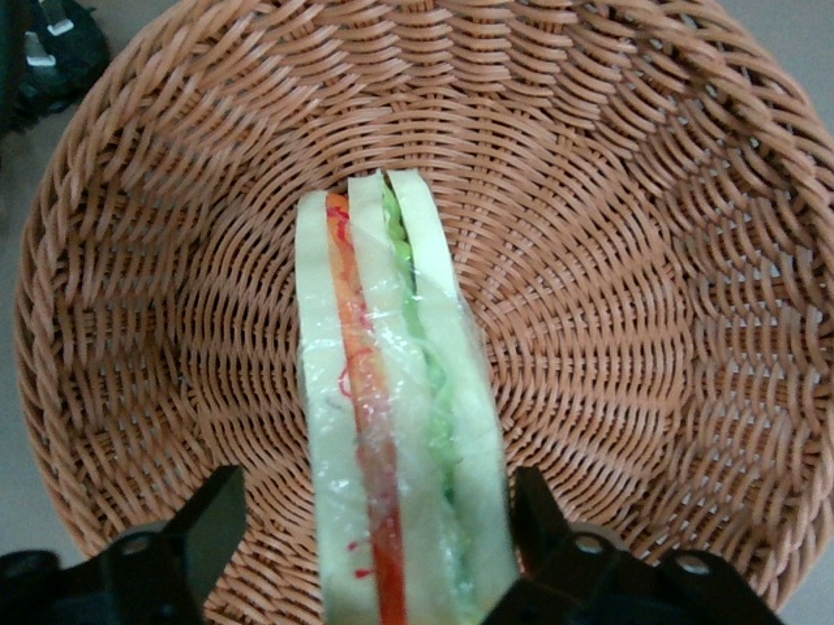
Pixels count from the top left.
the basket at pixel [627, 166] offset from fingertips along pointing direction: 1.9 in
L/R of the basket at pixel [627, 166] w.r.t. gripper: right
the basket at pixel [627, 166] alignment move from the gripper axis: 3.6 in to the right; 4.1 in up
